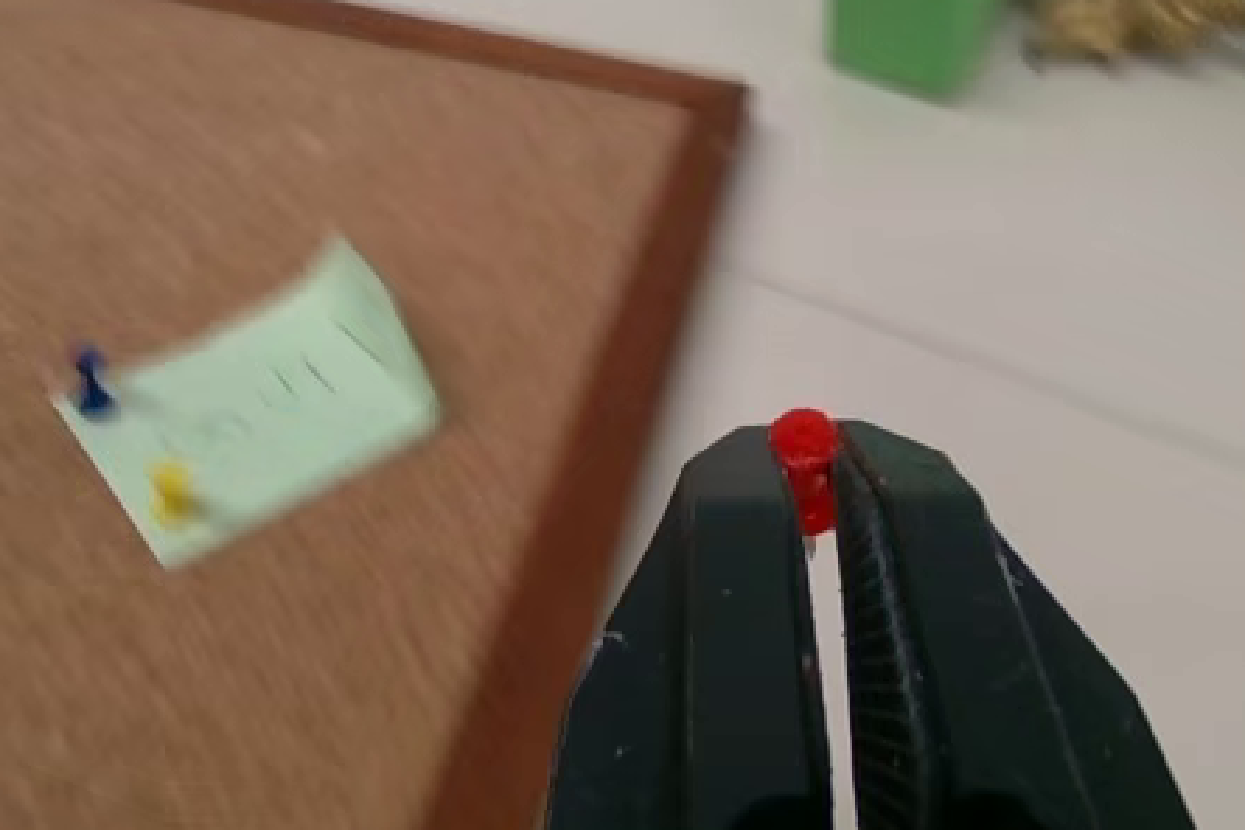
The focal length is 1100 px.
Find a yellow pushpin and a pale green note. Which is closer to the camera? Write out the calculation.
Yellow pushpin: at (178, 503), depth ~ 21.1 cm
Pale green note: at (301, 391), depth ~ 23.6 cm
Depths: 21.1 < 23.6
Closer: yellow pushpin
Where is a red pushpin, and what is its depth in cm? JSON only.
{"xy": [806, 438], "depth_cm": 9.9}
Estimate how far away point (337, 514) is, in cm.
21.5
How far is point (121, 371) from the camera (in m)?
0.235
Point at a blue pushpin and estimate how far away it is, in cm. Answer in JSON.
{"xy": [96, 402], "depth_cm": 22.4}
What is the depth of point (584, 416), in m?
0.241
